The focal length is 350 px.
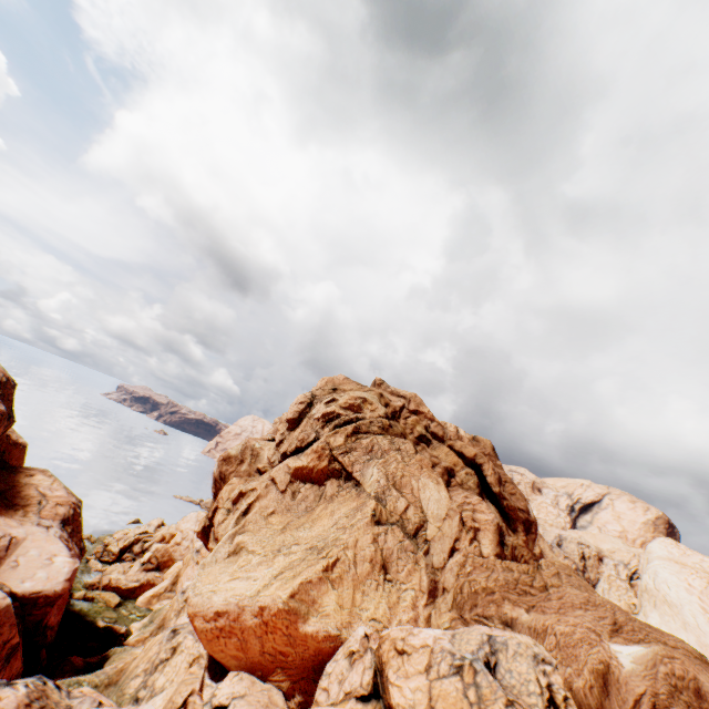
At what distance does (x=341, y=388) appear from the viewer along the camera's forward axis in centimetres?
4131

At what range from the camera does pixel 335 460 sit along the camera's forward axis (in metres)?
32.8

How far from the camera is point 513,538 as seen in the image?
3784 centimetres

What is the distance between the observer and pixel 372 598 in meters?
24.9

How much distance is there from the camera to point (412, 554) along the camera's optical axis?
27906mm

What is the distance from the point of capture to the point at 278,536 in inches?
1115

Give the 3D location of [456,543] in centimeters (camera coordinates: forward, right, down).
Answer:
(3058, 884, 1629)

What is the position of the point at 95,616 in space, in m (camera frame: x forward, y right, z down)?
(40.66, -29.67, 30.05)

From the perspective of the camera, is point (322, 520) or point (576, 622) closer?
point (576, 622)

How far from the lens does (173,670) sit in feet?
79.3

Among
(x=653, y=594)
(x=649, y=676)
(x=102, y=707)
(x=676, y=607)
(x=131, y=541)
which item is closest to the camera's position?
(x=102, y=707)

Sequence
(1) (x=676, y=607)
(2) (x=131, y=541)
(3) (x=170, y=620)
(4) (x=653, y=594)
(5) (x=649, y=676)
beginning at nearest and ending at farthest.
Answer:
(5) (x=649, y=676) → (1) (x=676, y=607) → (4) (x=653, y=594) → (3) (x=170, y=620) → (2) (x=131, y=541)

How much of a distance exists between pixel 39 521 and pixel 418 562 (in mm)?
32566

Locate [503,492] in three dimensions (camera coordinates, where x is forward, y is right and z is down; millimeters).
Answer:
(38875, 16340, 15125)

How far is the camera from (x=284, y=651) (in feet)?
75.7

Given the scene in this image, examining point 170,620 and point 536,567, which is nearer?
point 536,567

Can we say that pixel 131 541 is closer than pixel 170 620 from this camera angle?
No

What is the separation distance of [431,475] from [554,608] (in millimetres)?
13192

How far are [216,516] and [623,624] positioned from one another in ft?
104

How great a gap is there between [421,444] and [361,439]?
8.43 m

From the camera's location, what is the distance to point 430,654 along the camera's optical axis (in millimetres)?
19719

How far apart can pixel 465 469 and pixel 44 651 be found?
4143cm

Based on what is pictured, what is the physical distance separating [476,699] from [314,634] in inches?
405
